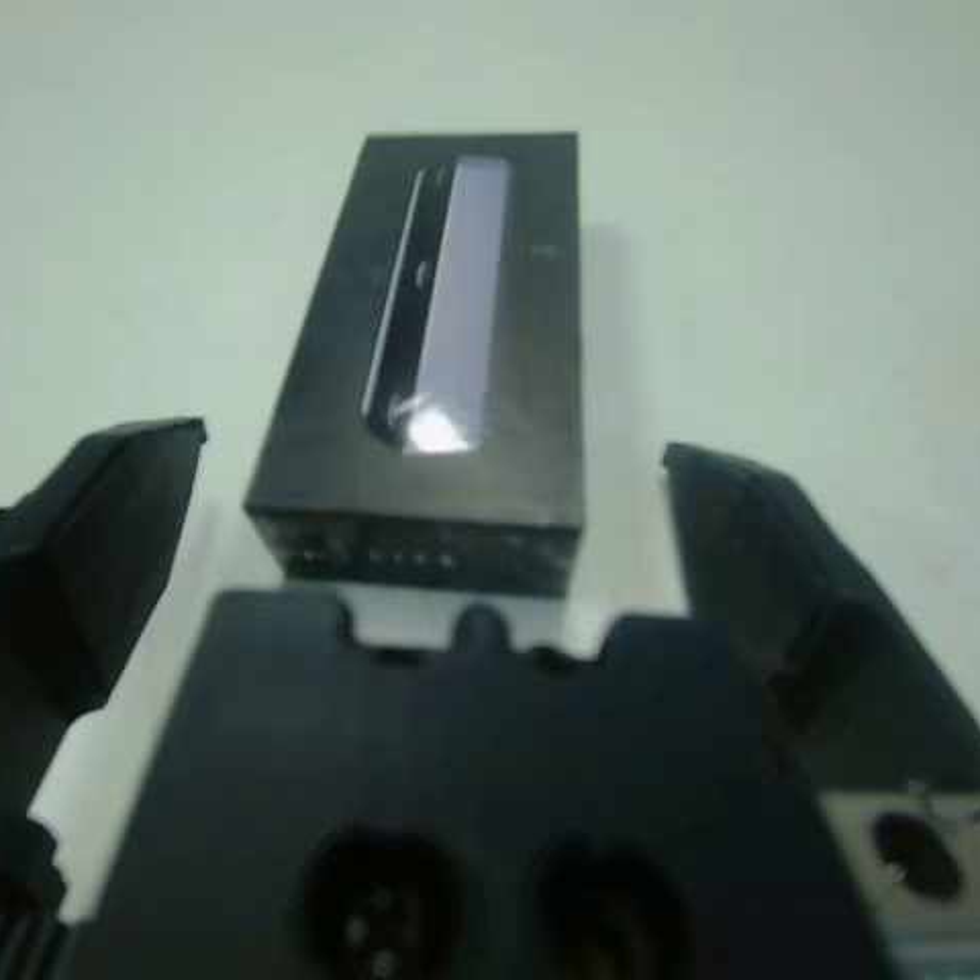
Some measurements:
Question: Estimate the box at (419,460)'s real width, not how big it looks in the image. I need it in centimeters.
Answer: 5.0 cm

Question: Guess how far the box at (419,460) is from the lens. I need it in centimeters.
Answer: 9.5 cm

